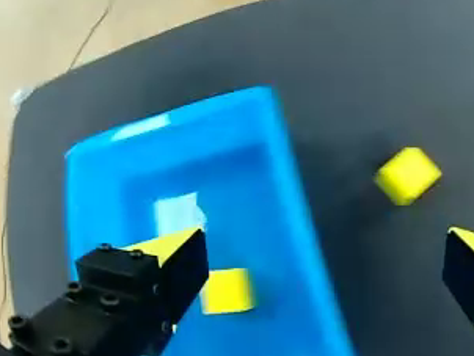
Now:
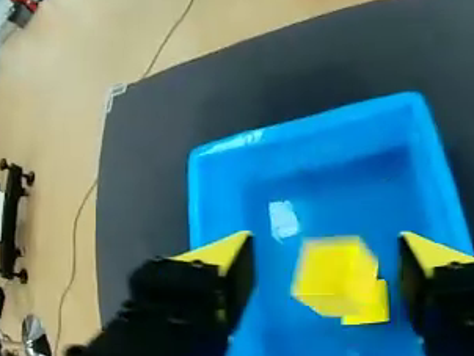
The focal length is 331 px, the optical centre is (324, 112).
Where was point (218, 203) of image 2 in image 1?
[99, 195]
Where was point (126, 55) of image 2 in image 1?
[47, 58]
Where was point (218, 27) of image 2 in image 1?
[135, 29]
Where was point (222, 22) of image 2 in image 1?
[139, 24]
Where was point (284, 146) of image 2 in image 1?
[150, 140]
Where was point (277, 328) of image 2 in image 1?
hidden
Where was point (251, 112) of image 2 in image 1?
[135, 110]
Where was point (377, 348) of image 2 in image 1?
[252, 338]
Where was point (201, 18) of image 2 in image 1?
[120, 20]
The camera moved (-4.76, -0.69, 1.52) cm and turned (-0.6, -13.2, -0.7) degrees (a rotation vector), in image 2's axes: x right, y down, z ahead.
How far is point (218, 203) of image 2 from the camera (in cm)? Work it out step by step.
Match in image 1: (99, 195)
Lens distortion: too large to triangulate
Depth ≈ 23.8 cm
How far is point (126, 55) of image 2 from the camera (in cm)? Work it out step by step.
Match in image 1: (47, 58)
Lens distortion: too large to triangulate
Depth ≈ 150.2 cm
